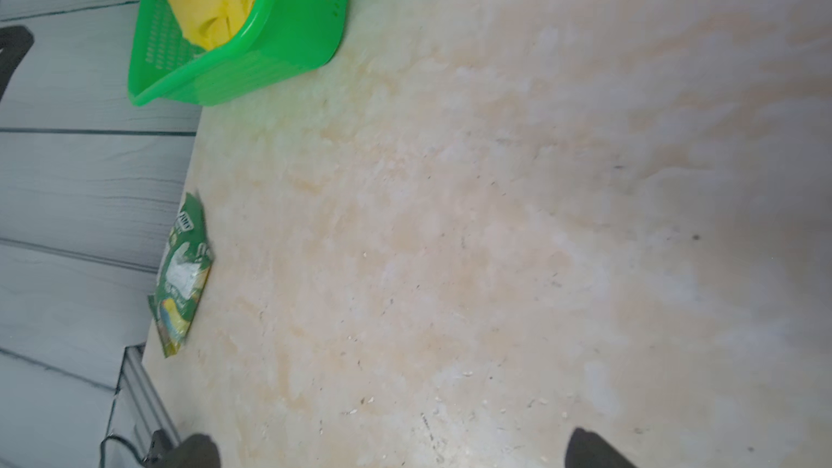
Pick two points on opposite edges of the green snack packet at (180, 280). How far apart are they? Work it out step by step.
True span ≈ 18.2 cm
Opposite edges: (161, 342), (203, 210)
Span in pixels = √((203 − 161)² + (342 − 210)²) = 139 px
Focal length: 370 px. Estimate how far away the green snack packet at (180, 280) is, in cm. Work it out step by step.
Distance from the camera = focal length × true span / span in pixels = 370 × 18.2 / 139 = 48.4 cm
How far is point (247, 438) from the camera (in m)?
0.38
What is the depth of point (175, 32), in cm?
48.1
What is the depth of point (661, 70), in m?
0.18
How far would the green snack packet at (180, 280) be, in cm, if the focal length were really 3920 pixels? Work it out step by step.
Distance from the camera = focal length × true span / span in pixels = 3920 × 18.2 / 139 = 513.3 cm
